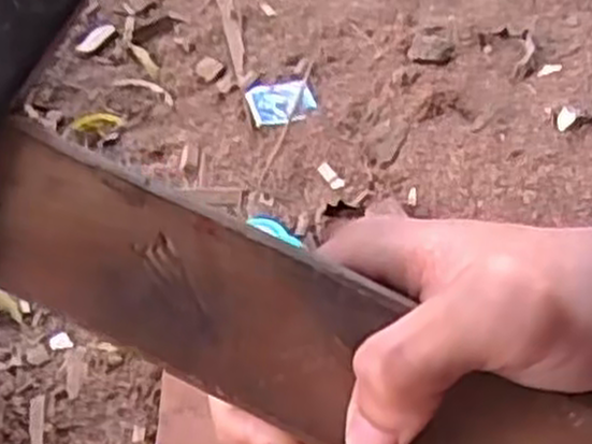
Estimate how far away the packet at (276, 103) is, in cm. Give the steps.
Opposite edges: (248, 109), (316, 99)
True size ≈ 7.3 cm
Apparent size = sqrt((316 - 248)^2 + (109 - 99)^2) = 69 px
Focal length ≈ 860 px
Distance from the camera = focal length * true size / apparent size = 860 * 7.3 / 69 = 91.0 cm
